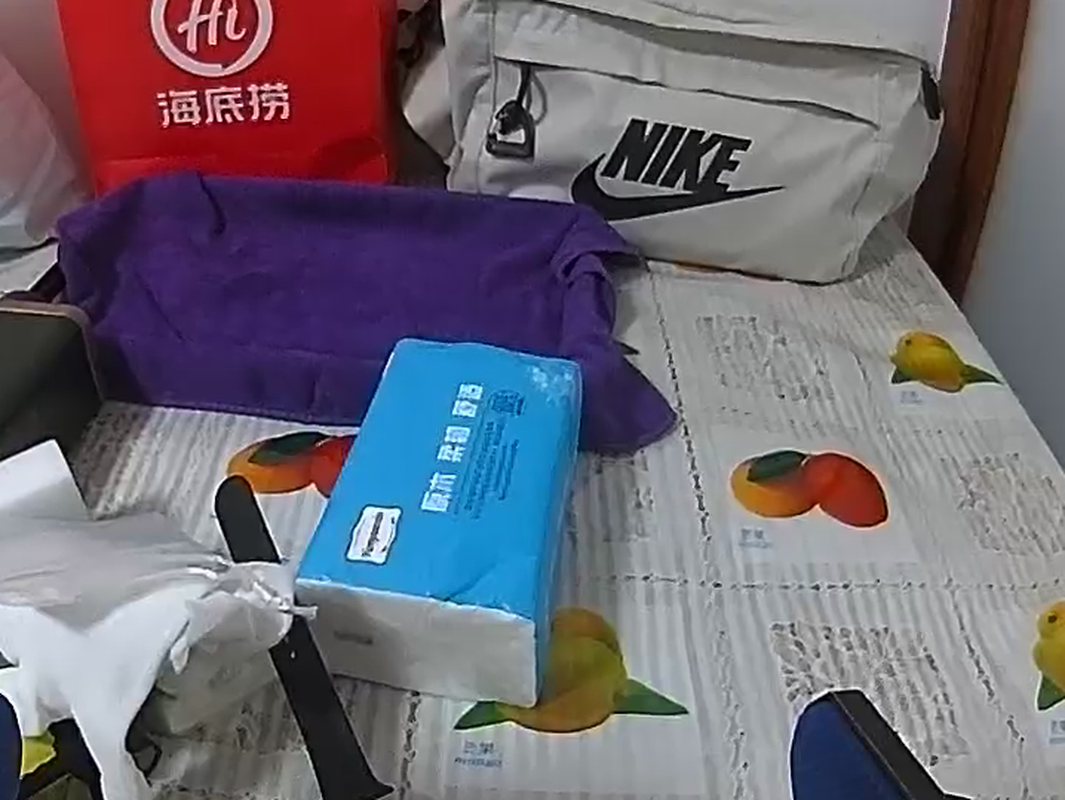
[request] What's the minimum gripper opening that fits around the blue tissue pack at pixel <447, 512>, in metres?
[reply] About 0.089 m across.
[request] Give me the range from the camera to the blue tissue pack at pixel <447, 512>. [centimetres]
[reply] About 33.6 cm from the camera.
